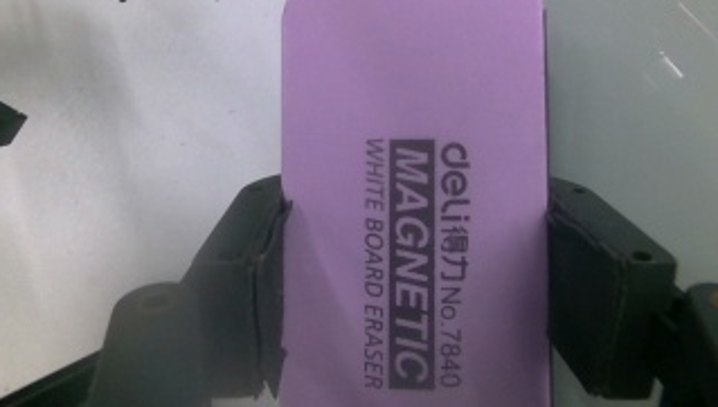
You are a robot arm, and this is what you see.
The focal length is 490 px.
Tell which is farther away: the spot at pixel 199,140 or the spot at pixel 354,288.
the spot at pixel 199,140
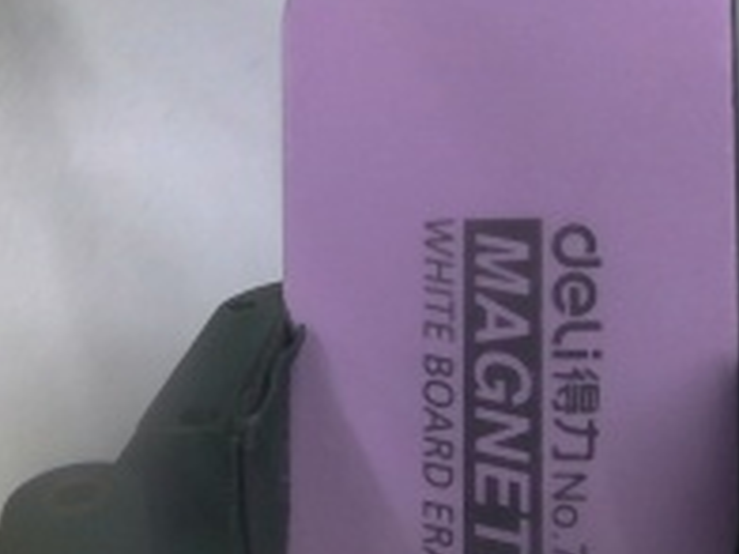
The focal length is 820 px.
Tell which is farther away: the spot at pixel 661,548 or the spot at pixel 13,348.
the spot at pixel 13,348
